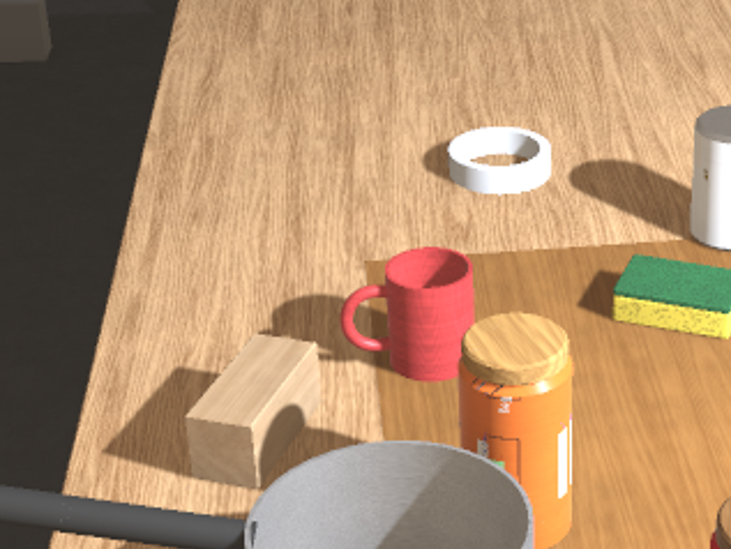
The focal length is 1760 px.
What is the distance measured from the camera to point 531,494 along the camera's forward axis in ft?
3.72

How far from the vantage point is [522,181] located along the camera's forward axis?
1.62 metres

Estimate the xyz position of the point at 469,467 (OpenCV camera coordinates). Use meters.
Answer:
(0.065, 0.121, 1.109)

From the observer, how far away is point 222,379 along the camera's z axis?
4.181 ft

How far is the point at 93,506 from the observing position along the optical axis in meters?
1.06

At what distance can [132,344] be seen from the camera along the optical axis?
142.7cm

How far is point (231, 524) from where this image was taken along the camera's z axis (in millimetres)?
1057

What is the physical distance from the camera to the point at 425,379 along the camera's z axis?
1353mm

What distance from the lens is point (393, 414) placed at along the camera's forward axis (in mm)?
1319

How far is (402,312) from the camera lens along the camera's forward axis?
1332 mm

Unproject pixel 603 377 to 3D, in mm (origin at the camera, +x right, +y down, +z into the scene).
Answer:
(181, 79, 1345)
